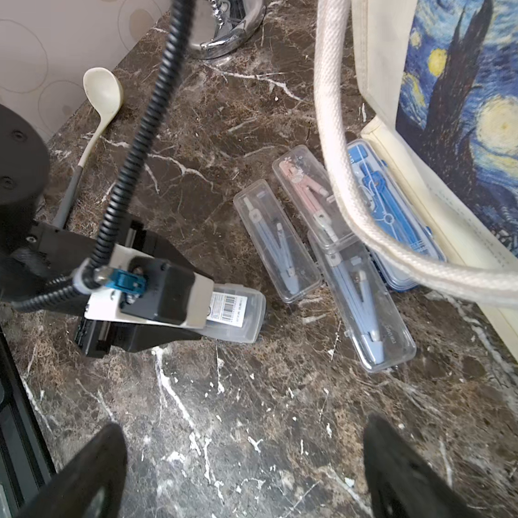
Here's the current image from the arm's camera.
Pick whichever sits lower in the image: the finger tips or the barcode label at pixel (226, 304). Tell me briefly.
The finger tips are lower in the image.

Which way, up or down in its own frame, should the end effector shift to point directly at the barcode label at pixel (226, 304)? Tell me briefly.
Move down.

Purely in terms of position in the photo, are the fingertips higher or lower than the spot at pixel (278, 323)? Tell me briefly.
The fingertips are lower in the photo.

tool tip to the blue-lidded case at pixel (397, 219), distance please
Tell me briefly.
Close to 0.259 metres.

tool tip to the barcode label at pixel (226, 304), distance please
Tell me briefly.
Close to 0.194 metres.

